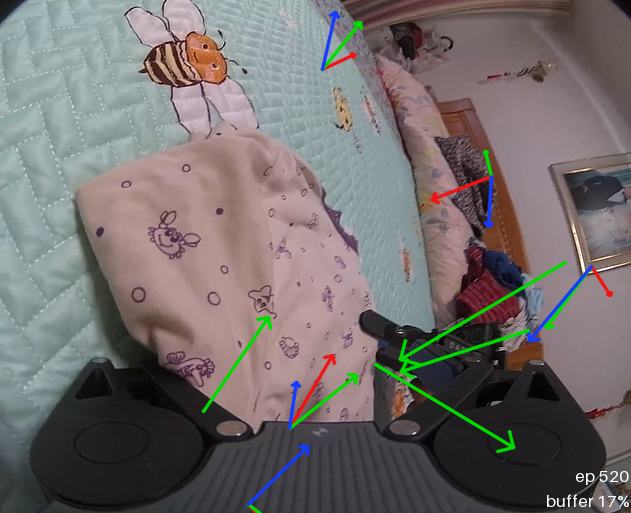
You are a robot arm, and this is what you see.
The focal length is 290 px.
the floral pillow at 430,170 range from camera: 116.6 centimeters.
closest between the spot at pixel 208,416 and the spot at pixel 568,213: The spot at pixel 208,416.
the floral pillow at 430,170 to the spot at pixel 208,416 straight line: 130.3 centimeters.
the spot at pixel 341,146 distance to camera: 37.3 centimeters.
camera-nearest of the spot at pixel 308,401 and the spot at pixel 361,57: The spot at pixel 308,401.
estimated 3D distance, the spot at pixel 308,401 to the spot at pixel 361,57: 125.5 centimeters.
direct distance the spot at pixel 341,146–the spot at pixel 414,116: 116.8 centimeters.
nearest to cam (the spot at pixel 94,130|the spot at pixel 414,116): The spot at pixel 94,130.
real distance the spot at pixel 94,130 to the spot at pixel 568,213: 222.4 centimeters.
